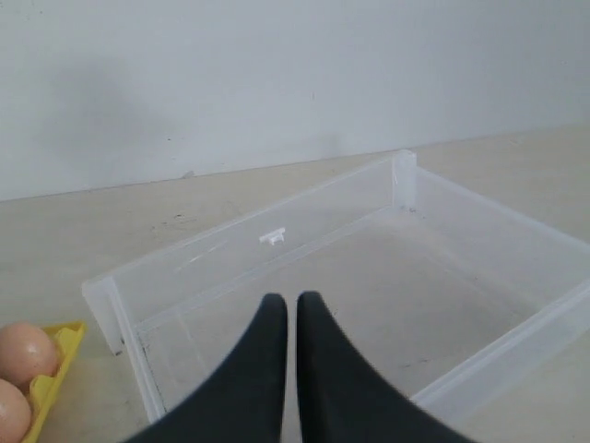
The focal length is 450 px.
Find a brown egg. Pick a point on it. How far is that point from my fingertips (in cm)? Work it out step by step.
Where the fingertips would meet: pixel (291, 323), depth ~ 12.0 cm
Brown egg: pixel (29, 355), depth ~ 33.4 cm
Ahead = object depth - fingertip depth = 33.4 - 12.0 = 21.4 cm
Right of the fingertips ~ -19.1 cm
Down from the fingertips ~ 8.0 cm
Straight-line distance = sqrt(ahead**2 + right**2 + down**2) = sqrt(21.4**2 + (-19.1)**2 + 8.0**2) = 29.8 cm
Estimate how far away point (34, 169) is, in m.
0.720
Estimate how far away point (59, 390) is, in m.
0.372
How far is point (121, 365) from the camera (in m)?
0.386
